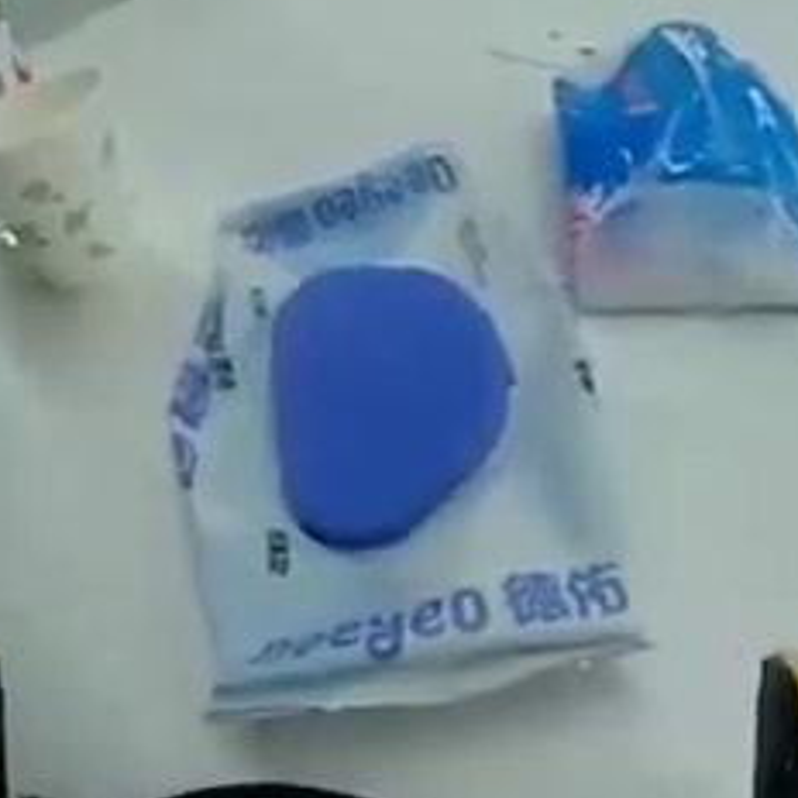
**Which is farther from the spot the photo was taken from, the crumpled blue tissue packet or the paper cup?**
The more distant is the paper cup.

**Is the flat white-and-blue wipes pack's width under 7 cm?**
no

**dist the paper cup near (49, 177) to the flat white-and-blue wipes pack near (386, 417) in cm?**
It comes to 16.6 cm.

